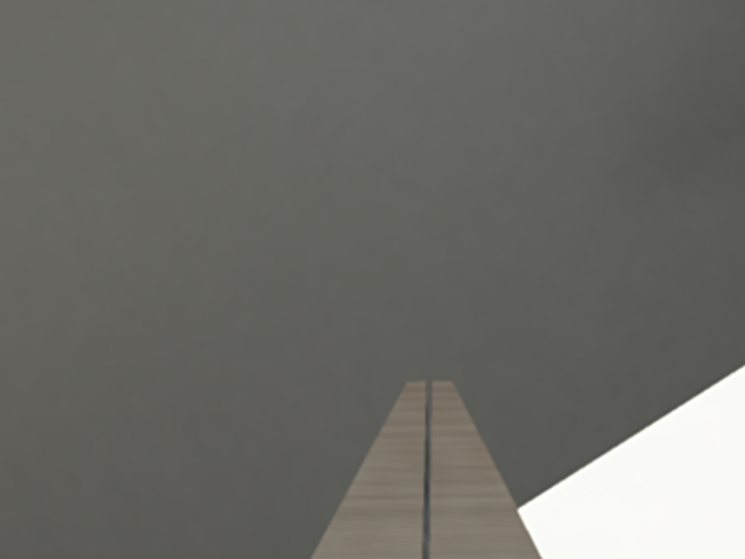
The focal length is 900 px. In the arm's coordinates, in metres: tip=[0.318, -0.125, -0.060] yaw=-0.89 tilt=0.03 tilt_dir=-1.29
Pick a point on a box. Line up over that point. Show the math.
Box: pixel (414, 134)
Spot straight below the gripper: (426, 250)
Gap right in the image ~ -0.001 m
Gap up in the image ~ 0.019 m
Image right, in the arm's axes = (cos(yaw), sin(yaw)) = (cos(-0.89), sin(-0.89)) = (0.629, -0.777)
Image up, in the arm's axes = (-sin(yaw), cos(yaw)) = (0.777, 0.629)
Move = gap right * image right + gap up * image up = -0.001 * (0.629, -0.777) + 0.019 * (0.777, 0.629) = (0.014, 0.013) m
Goal = tip + move = (0.318, -0.125) + (0.014, 0.013) = (0.332, -0.112) m
Length of the move = sqrt(0.014**2 + 0.013**2) = 0.019 m
Lined up before the move (within 0.02 m)? 0.019 < 0.02, so yes
